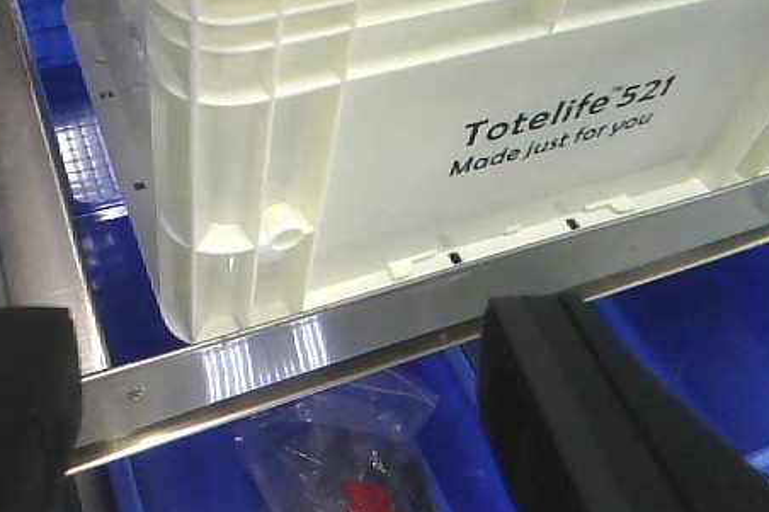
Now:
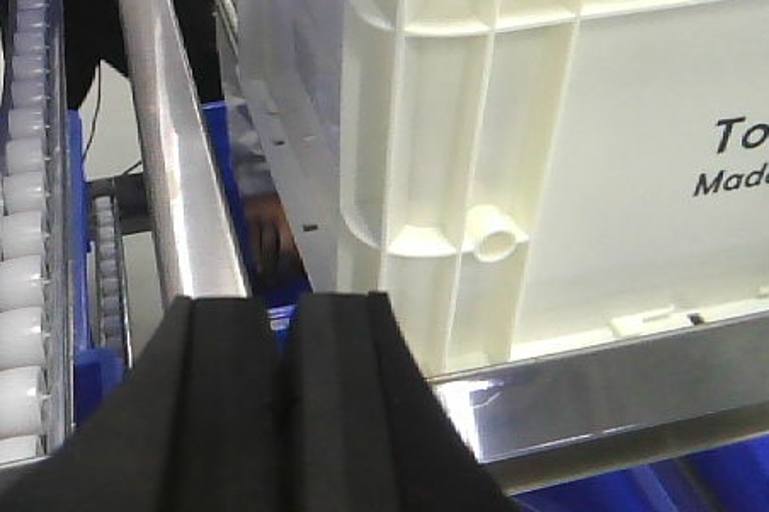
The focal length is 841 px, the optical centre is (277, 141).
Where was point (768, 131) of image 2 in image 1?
[507, 127]
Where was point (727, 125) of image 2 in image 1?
[474, 126]
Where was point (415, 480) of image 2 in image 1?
on the gripper
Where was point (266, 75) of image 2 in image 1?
[94, 19]
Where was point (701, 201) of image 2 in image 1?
[456, 178]
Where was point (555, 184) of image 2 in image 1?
[336, 185]
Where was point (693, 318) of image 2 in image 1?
[453, 257]
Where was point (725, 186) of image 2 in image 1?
[475, 166]
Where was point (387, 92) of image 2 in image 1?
[188, 140]
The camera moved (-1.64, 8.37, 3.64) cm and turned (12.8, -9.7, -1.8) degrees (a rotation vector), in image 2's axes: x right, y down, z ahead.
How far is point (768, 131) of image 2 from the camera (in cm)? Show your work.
Same point in image 1: (507, 127)
Lens distortion: small
Corrected for the turn = (507, 127) rotated by (-12.8, 9.7, 1.8) degrees = (674, 334)
Parallax in y = 334 - 131 = 203 px
Pixels from centre = 334 - 141 = 193 px
Depth = (focal length * move down - pixels from centre * move ahead) / parallax = (841 * 8.37 - 193 * 3.64) / 203 = (7039.17 - 702.52) / 203 = 6336.65 / 203 = 31.2 cm
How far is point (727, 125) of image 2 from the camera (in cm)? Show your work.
Same point in image 1: (474, 126)
Lens distortion: small
Corrected for the turn = (474, 126) rotated by (-12.8, 9.7, 1.8) degrees = (636, 331)
Parallax in y = 331 - 125 = 206 px
Pixels from centre = 331 - 141 = 190 px
Depth = (focal length * move down - pixels from centre * move ahead) / parallax = (841 * 8.37 - 190 * 3.64) / 206 = (7039.17 - 691.6) / 206 = 6347.57 / 206 = 30.8 cm
